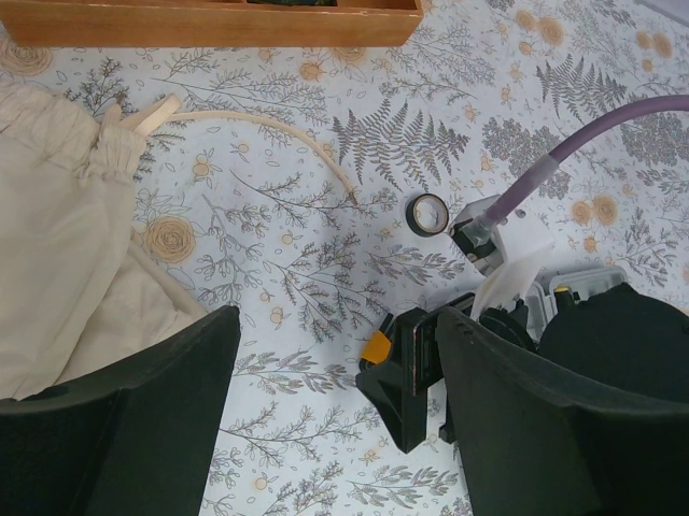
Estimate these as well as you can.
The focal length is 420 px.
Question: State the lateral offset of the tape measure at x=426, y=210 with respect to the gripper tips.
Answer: Right by 0.085 meters

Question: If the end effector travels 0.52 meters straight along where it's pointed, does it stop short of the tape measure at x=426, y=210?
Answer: No

